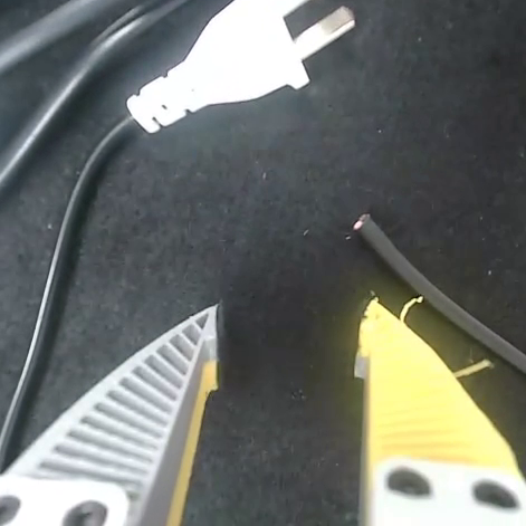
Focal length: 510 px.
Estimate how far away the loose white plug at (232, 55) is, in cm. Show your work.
Real size ~ 2.0 cm
Edges: (205, 27), (269, 93)
Size in pixels = sqrt((269 - 205)**2 + (93 - 27)**2) = 92 px
Depth = focal length * real size / size in pixels = 510 * 2.0 / 92 = 11.1 cm
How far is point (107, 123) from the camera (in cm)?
12.0
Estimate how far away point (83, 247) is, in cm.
12.5
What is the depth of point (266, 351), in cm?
13.5
